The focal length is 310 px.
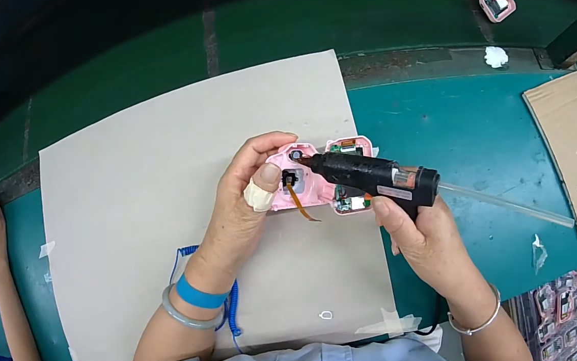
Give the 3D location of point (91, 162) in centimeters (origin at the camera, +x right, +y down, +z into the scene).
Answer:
(-28.9, -3.3, 39.3)

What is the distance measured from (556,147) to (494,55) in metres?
0.17

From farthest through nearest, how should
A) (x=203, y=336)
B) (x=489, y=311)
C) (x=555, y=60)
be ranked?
(x=555, y=60) > (x=203, y=336) > (x=489, y=311)

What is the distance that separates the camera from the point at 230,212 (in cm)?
27.1

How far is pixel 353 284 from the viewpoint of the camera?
1.104 ft

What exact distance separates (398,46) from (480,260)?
30.3 centimetres

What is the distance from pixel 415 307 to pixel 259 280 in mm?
187

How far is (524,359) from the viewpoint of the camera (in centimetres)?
23.3

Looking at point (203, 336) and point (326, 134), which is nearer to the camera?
point (203, 336)

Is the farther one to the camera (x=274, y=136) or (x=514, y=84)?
(x=514, y=84)

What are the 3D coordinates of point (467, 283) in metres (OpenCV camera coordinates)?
(0.155, 0.088, 0.230)

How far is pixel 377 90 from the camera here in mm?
372

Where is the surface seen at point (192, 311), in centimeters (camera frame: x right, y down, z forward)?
(-10.0, 13.1, 28.8)

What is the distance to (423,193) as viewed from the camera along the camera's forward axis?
22.0 cm

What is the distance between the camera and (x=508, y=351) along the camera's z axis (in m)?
0.23

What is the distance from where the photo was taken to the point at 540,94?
1.107 ft

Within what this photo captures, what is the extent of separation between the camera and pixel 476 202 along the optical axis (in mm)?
336

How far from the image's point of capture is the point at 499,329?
0.786 ft

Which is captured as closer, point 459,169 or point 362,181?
point 362,181

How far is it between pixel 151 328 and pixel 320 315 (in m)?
0.19

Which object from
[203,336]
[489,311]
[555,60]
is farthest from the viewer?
[555,60]

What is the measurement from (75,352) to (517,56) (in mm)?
843

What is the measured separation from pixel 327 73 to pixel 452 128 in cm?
17.3
